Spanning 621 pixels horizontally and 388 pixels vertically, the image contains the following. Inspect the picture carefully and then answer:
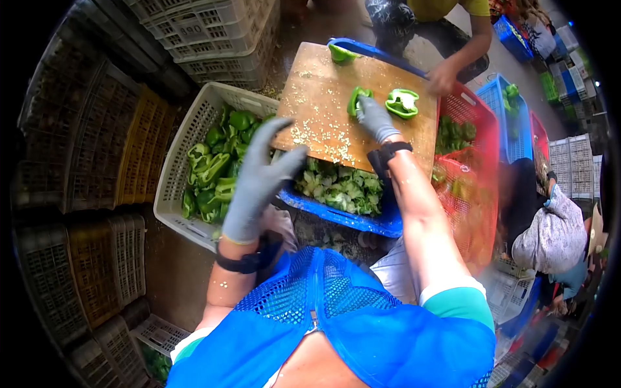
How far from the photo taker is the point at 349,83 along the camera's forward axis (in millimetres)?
497

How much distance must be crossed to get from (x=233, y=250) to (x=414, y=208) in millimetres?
285

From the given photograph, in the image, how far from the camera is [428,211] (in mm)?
282

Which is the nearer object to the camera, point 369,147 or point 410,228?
point 410,228

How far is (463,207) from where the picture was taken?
1.507 feet

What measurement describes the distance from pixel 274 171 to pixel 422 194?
0.783 ft

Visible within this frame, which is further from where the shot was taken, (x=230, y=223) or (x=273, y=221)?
(x=273, y=221)

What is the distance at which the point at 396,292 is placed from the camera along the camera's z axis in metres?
0.399

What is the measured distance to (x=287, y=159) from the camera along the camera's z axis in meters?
0.241

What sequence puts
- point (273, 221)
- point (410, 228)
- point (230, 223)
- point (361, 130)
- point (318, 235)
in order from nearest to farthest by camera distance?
point (230, 223), point (410, 228), point (273, 221), point (361, 130), point (318, 235)

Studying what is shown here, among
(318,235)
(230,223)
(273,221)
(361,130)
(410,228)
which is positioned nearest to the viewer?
(230,223)

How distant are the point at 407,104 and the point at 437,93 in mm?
198

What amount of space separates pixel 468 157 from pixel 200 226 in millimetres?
1055

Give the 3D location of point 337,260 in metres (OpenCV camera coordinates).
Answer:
(0.058, 0.147, 0.422)

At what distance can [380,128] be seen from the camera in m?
0.381

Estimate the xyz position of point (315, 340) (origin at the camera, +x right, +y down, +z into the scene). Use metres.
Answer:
(0.006, 0.176, 0.191)

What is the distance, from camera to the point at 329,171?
681mm

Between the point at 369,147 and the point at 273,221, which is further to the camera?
the point at 369,147

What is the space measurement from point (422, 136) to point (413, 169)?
0.270 m

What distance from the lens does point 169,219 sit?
20.44 inches

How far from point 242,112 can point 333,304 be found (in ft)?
2.068

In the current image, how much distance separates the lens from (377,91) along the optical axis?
499mm

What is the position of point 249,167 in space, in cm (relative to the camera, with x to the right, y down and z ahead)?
(-7.5, -3.3, 23.9)
